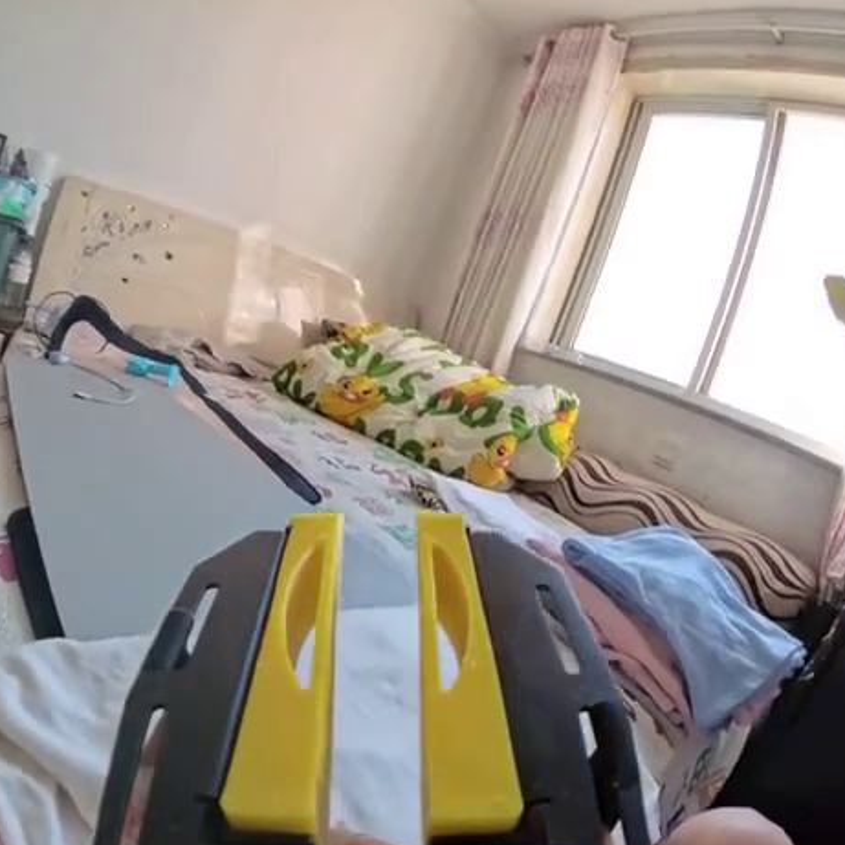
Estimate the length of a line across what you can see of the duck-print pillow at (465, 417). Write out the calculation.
True size: about 117.3 cm
Edge pixels: (302, 352), (567, 458)
Size in pixels = sqrt((567 - 302)^2 + (458 - 352)^2) = 285 px
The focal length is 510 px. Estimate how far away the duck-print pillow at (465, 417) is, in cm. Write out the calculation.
Depth = focal length * true size / size in pixels = 510 * 117.3 / 285 = 209.9 cm
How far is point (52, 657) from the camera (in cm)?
32.7
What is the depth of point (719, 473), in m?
1.84
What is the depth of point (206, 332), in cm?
248.8
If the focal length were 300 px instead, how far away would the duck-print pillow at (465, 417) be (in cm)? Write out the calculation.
Depth = focal length * true size / size in pixels = 300 * 117.3 / 285 = 123.5 cm
